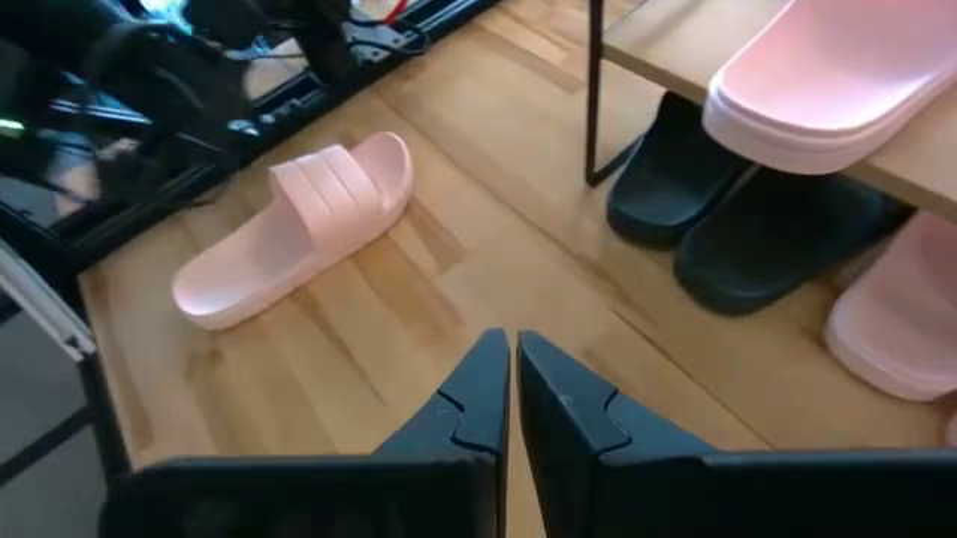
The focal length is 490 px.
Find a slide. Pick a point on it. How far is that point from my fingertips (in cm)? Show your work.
Where the fingertips would meet: at (524, 353), depth ≈ 10.9 cm
Slide: at (296, 224), depth ≈ 45.0 cm
Forward = object depth - fingertip depth = 45.0 - 10.9 = 34.1 cm
Right of the fingertips ≈ -17.8 cm
Down from the fingertips ≈ -6.1 cm
Total distance = √(forward² + right² + down²) = √(34.1² + (-17.8)² + (-6.1)²) = 38.9 cm
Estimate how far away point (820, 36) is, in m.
0.261
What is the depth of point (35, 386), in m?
0.455
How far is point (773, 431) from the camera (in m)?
0.311
